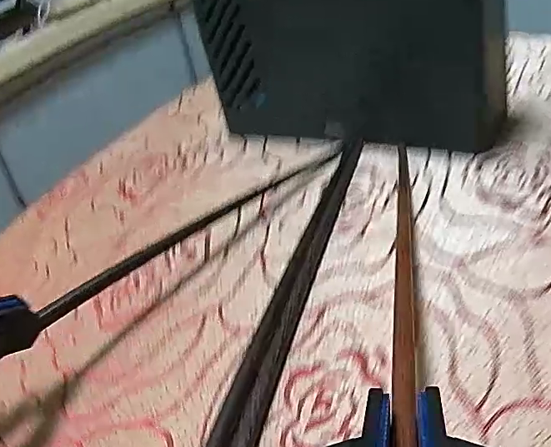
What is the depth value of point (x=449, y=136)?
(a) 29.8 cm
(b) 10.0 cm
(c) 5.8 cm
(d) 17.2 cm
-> a
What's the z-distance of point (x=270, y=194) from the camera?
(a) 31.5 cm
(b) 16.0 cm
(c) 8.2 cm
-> a
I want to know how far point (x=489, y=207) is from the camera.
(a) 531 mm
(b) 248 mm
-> b
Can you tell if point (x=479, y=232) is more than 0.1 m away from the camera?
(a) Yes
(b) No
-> a
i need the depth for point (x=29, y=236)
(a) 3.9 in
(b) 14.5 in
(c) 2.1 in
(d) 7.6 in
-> b
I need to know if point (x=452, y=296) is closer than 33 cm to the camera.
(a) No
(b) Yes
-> b
